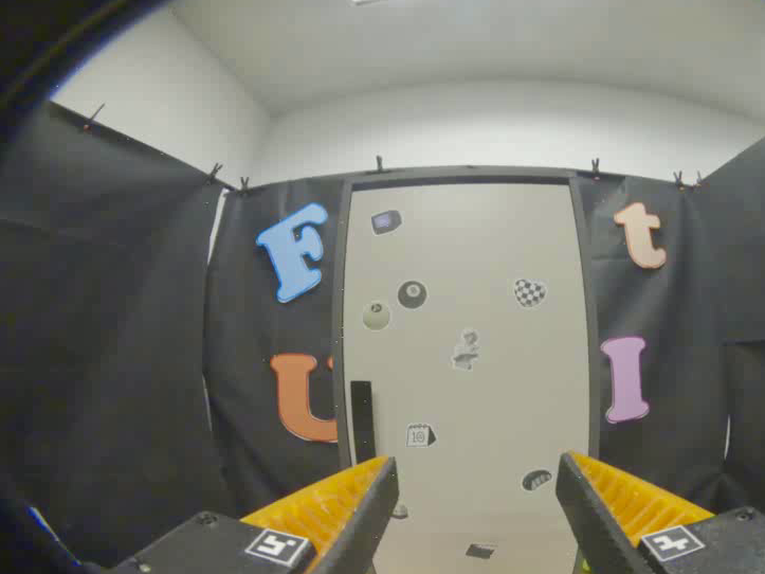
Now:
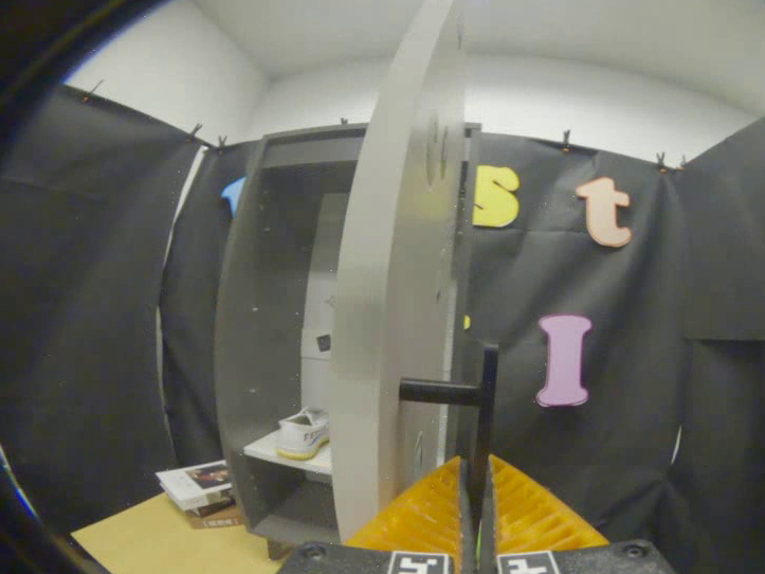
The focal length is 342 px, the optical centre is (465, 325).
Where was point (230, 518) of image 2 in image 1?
hidden
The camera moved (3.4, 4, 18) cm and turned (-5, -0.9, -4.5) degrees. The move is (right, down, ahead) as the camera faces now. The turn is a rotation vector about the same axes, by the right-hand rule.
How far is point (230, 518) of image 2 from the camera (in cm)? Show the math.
Match in image 1: hidden, so can't triangulate
Depth ≈ 55.7 cm
